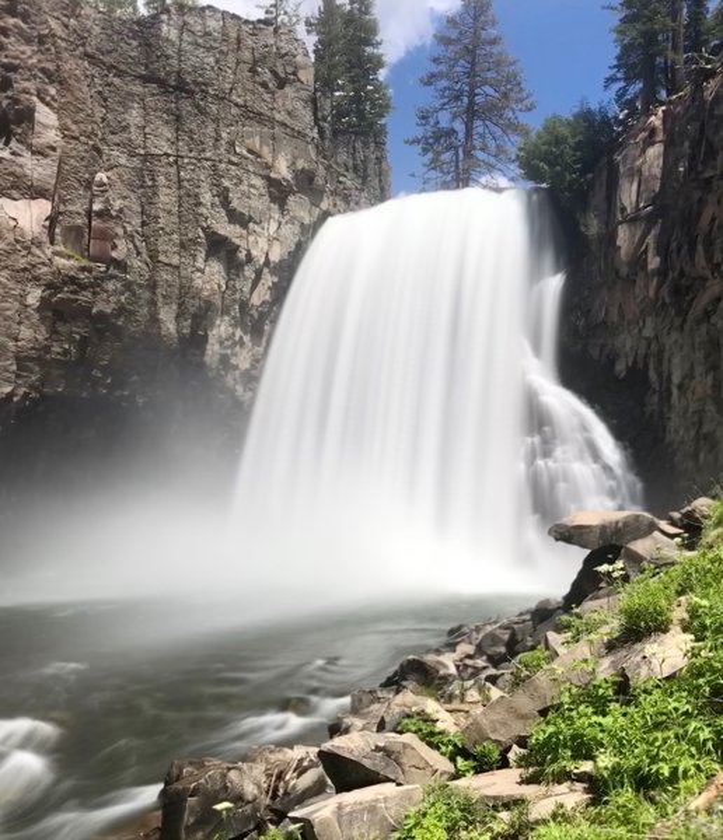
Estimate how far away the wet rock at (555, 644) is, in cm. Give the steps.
Edges: (555, 631), (555, 658)
True size ≈ 27.6 cm
Size in the image = 658 - 631 = 27 px
Focal length ≈ 700 px
Distance = focal length × true size / size in the image = 700 × 27.6 / 27 = 715.6 cm
